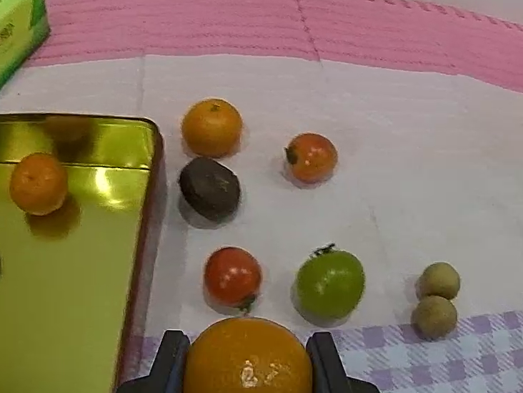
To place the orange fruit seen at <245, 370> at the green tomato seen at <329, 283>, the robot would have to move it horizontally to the right in the image.
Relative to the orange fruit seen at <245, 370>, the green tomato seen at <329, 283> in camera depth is farther.
